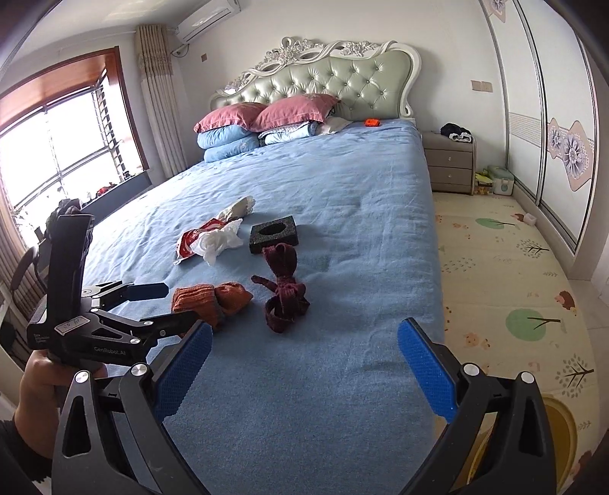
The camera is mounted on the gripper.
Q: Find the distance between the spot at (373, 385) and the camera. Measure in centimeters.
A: 14.3cm
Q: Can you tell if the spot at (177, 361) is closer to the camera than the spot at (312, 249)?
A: yes
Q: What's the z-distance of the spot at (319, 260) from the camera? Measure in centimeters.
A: 28.7cm
